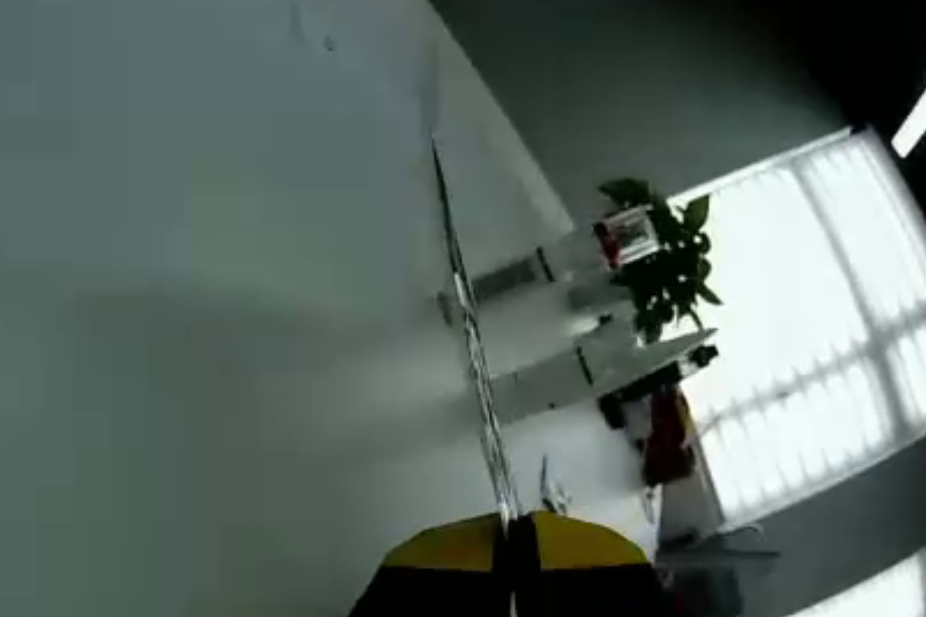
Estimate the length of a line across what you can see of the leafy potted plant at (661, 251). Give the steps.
Physical span: about 29.7 cm
Endpoints: (654, 191), (671, 321)
Span in pixels = sqrt((671 - 654)^2 + (321 - 191)^2) = 131 px
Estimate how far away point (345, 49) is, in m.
0.360
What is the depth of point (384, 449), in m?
0.217
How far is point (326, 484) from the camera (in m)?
0.170
